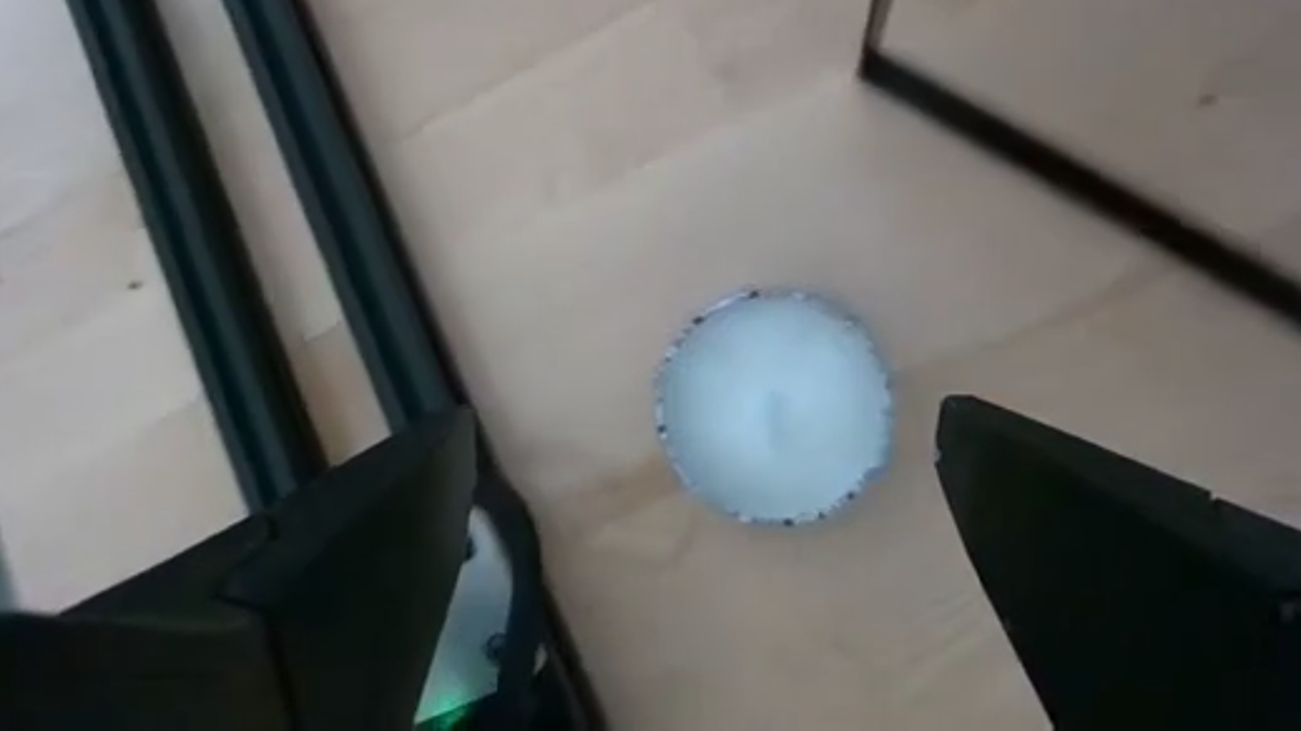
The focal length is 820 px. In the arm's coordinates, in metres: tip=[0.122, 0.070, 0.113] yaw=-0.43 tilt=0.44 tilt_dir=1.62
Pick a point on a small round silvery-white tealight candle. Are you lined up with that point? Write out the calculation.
Small round silvery-white tealight candle: at (769, 405)
Spot straight below the gripper: (748, 377)
Offset right in the image ≈ 0.006 m
Offset up in the image ≈ -0.007 m
Image right, in the arm's axes = (cos(yaw), sin(yaw)) = (cos(-0.43), sin(-0.43)) = (0.909, -0.417)
Image up, in the arm's axes = (-sin(yaw), cos(yaw)) = (0.417, 0.909)
Move = offset right * image right + offset up * image up = 0.006 * (0.909, -0.417) + (-0.007) * (0.417, 0.909) = (0.003, -0.009) m
New position = tip + move = (0.122, 0.070) + (0.003, -0.009) = (0.125, 0.061) m
Distance to move = sqrt(0.003^2 + (-0.009)^2) = 0.009 m
Lined up (within 0.02 m)? 0.009 < 0.02, so yes
